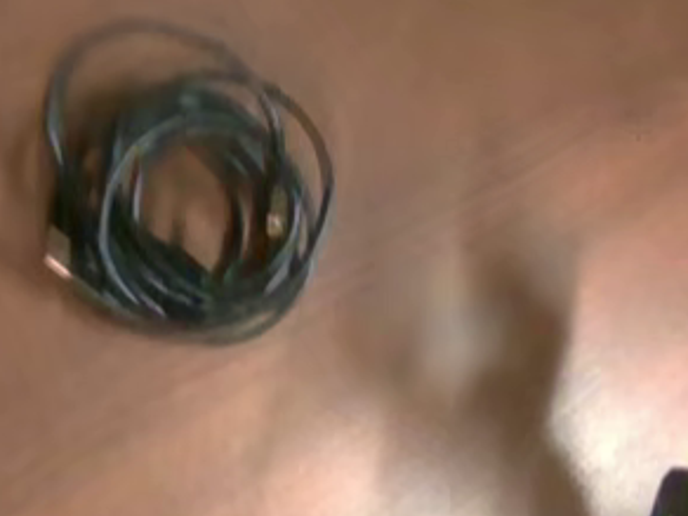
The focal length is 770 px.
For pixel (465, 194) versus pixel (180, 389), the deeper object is pixel (465, 194).
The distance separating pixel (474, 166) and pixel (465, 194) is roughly 0.023 m.
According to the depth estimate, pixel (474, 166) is 0.509 m from the camera.
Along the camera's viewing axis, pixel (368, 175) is 0.465 m out.
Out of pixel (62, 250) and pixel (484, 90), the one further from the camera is pixel (484, 90).
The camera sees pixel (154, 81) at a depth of 0.408 m.
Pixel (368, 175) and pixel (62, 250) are 0.187 m apart.
